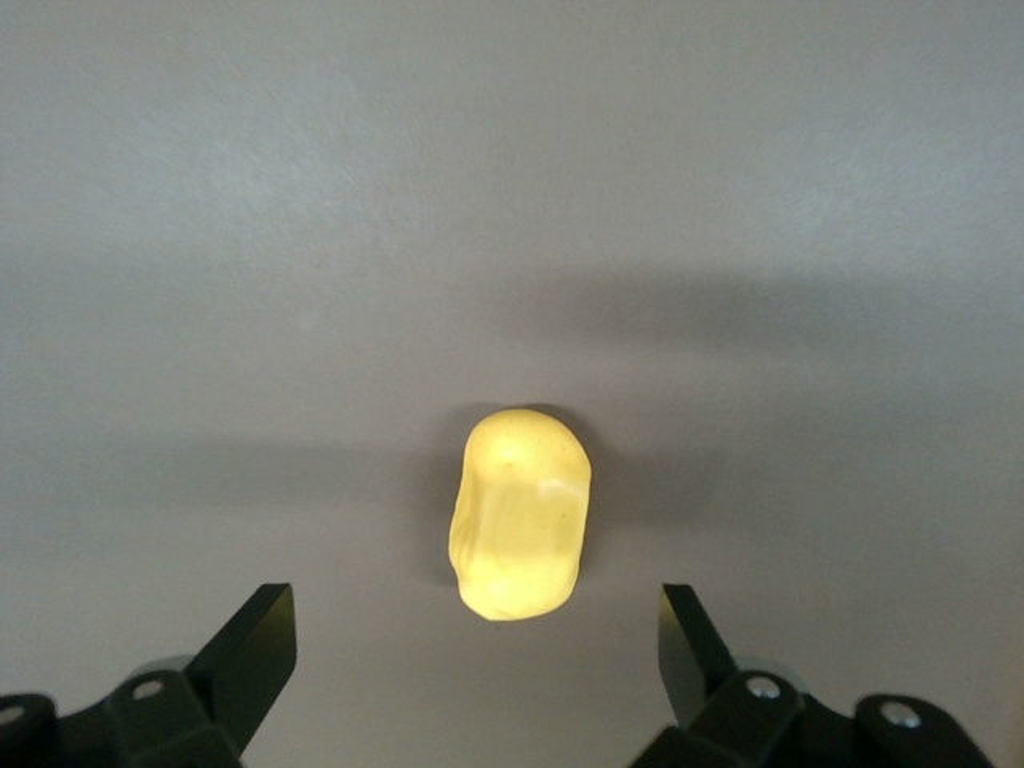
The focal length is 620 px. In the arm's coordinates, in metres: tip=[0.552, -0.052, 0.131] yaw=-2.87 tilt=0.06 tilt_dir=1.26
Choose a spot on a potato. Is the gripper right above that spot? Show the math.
Potato: pixel (520, 514)
Going straight down, the gripper lands at: (494, 535)
Error right in the picture ≈ 0.010 m
Error up in the picture ≈ 0.007 m
Picture right, in the arm's axes = (cos(yaw), sin(yaw)) = (cos(-2.87), sin(-2.87)) = (-0.963, -0.268)
Picture up, in the arm's axes = (-sin(yaw), cos(yaw)) = (0.268, -0.963)
Move = error right × picture right + error up × picture up = 0.010 × (-0.963, -0.268) + 0.007 × (0.268, -0.963) = (-0.008, -0.009) m
New position = tip + move = (0.552, -0.052) + (-0.008, -0.009) = (0.544, -0.061) m
Length of the move = √((-0.008)² + (-0.009)²) = 0.012 m
Lined up (within 0.02 m)? 0.012 < 0.02, so yes
